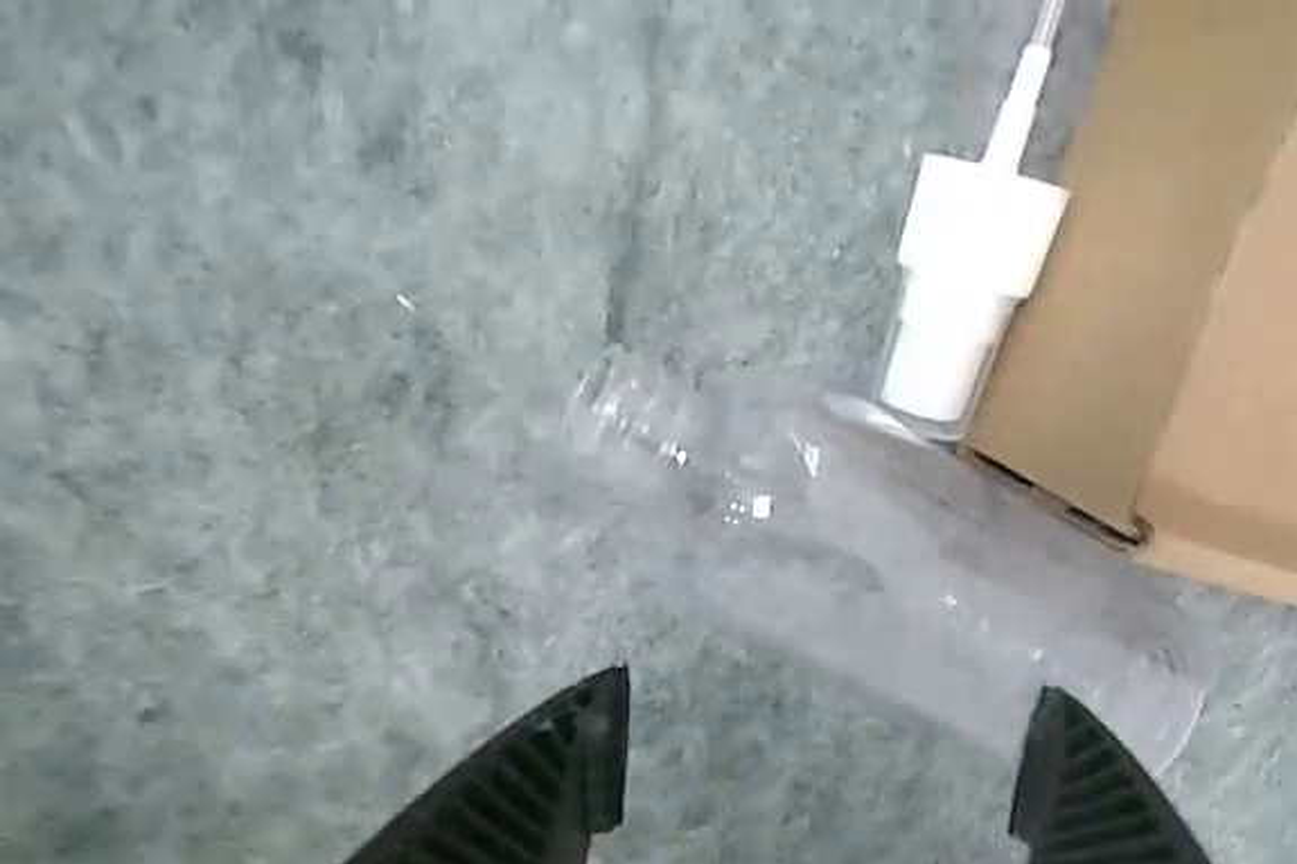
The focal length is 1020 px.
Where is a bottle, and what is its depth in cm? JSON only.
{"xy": [860, 547], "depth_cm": 19.4}
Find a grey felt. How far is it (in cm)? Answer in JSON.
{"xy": [298, 553], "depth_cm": 16.5}
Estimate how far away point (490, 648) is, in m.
0.180
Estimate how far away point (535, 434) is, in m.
0.169
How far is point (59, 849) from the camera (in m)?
0.171
